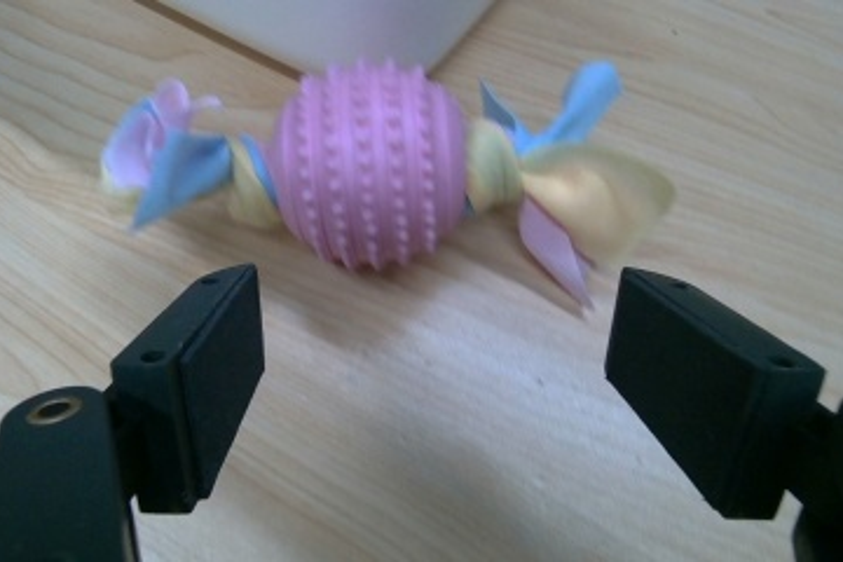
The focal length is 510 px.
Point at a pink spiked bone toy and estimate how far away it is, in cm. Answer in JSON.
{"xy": [373, 169], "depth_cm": 12.1}
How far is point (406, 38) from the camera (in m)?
0.172
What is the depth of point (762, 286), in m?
0.168
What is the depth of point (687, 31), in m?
0.225
